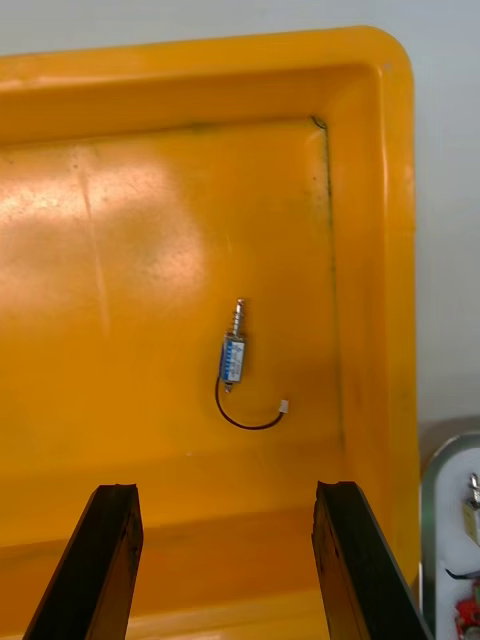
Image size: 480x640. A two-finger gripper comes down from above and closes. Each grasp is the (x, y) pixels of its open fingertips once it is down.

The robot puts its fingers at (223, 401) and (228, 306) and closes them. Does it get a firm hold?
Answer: Yes

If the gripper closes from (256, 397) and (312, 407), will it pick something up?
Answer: No

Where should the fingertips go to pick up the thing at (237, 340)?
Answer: [[205, 345], [258, 351]]

